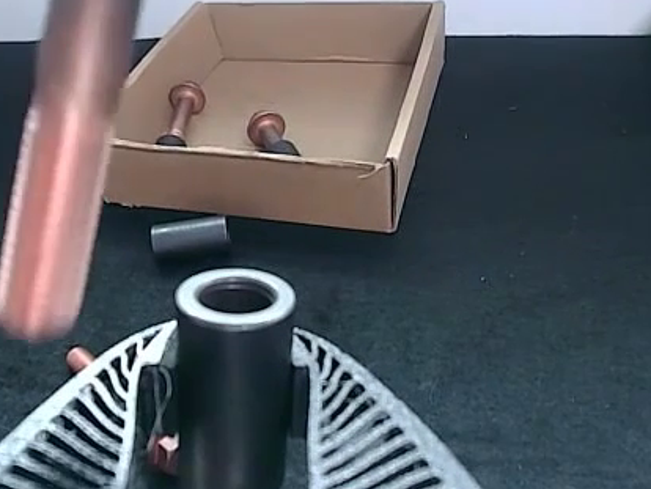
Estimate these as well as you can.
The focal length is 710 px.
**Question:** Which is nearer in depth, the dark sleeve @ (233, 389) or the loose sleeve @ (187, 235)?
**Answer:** the dark sleeve

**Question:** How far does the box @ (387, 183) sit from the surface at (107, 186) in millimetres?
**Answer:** 144 millimeters

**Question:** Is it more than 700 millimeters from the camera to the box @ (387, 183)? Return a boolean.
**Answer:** false

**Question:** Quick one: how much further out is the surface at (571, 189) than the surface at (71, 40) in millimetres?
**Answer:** 259 millimeters

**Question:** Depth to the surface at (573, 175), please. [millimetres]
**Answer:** 345 millimeters

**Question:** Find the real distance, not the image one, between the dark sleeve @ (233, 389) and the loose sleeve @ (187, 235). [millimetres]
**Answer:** 211 millimeters

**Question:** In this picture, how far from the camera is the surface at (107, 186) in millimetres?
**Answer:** 350 millimeters

